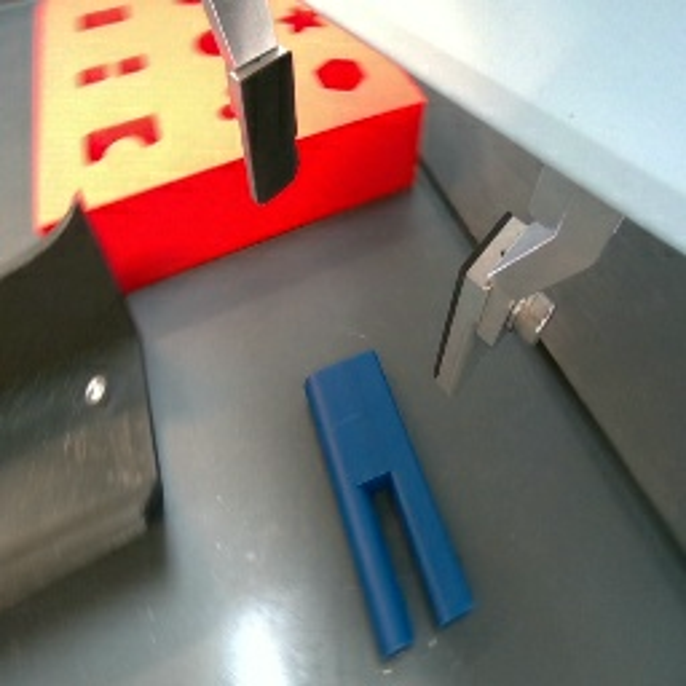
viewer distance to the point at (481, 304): 112 millimetres
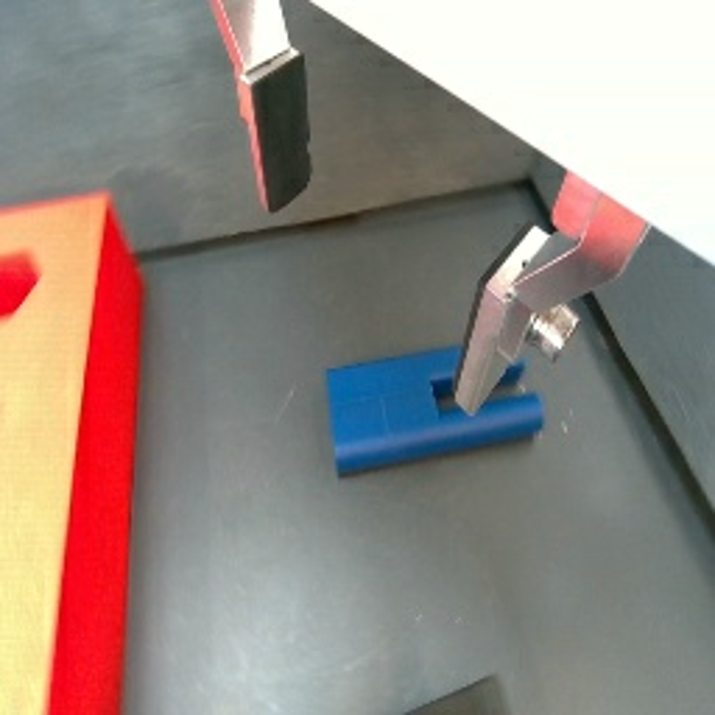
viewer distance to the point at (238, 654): 174 millimetres
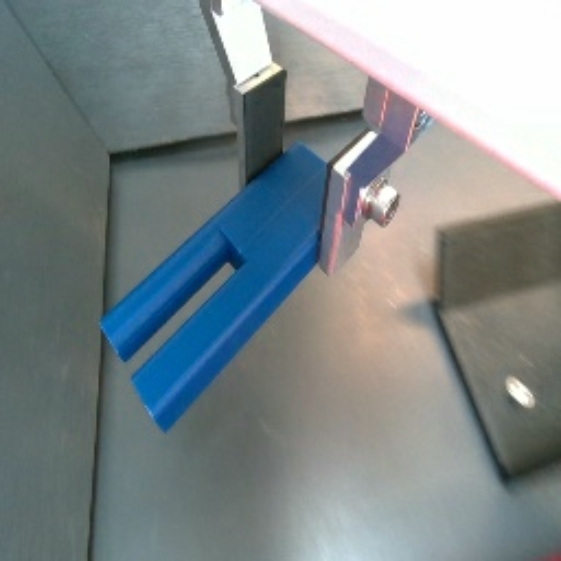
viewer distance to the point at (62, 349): 179 millimetres
